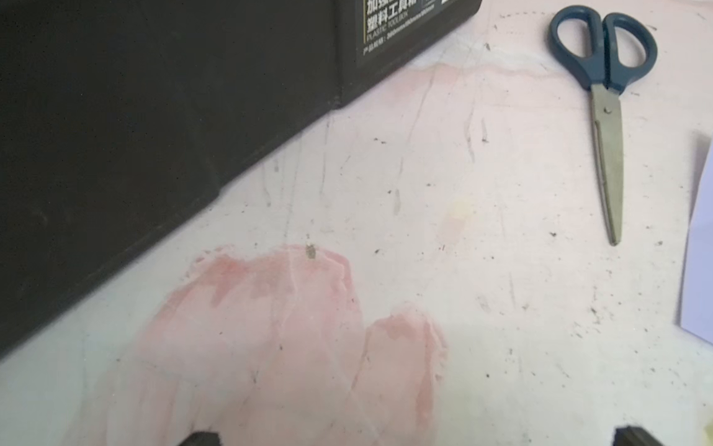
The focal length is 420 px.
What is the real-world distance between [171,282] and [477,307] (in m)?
0.121

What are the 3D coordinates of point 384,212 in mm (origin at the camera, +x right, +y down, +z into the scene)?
(14, -5, 190)

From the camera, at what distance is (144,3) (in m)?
0.113

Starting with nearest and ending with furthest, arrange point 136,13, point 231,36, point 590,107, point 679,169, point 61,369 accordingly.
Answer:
1. point 136,13
2. point 231,36
3. point 61,369
4. point 679,169
5. point 590,107

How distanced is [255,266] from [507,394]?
0.356 feet

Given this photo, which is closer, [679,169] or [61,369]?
[61,369]

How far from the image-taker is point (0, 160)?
115 mm

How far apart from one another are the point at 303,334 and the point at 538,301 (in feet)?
0.313

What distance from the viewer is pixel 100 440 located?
0.484 ft

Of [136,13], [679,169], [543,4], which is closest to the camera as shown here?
[136,13]

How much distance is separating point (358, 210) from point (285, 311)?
0.172 feet

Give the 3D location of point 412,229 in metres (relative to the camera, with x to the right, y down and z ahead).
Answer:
(0.026, 0.003, 0.185)

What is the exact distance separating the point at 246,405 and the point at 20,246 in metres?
0.080

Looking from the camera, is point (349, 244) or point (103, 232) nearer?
point (103, 232)

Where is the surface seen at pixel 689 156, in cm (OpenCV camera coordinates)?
(18.2, -3.4, 20.4)

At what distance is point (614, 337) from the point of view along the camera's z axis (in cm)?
15.6

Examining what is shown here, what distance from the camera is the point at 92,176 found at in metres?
0.137

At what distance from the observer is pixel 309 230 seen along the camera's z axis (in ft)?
0.610

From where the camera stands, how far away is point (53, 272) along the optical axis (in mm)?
152

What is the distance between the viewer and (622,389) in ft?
0.477

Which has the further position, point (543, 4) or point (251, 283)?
point (543, 4)

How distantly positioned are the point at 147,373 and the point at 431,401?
99 mm

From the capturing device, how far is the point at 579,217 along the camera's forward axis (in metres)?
0.185
